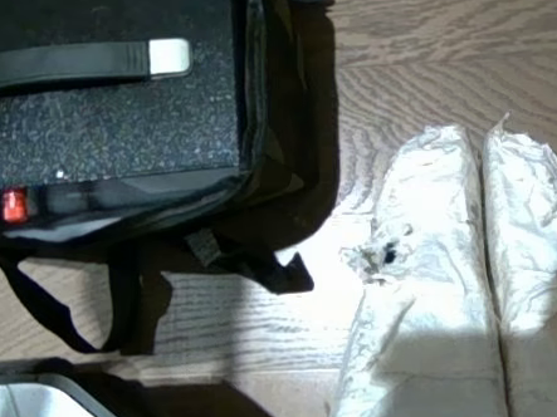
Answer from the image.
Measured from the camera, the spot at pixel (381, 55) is 72.7cm away.
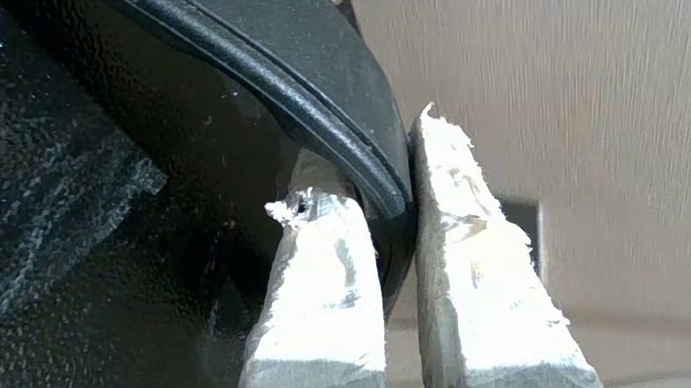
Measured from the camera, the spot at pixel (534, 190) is 38.4cm away.
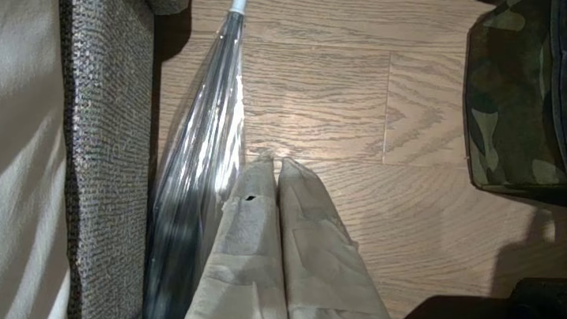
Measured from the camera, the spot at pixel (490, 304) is 63.7cm away.
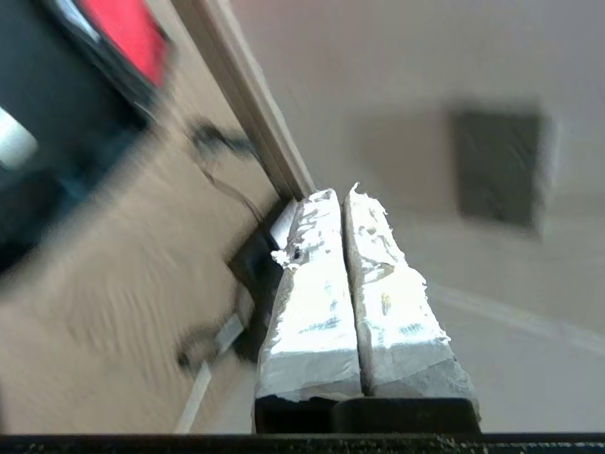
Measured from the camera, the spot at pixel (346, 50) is 42.7cm away.
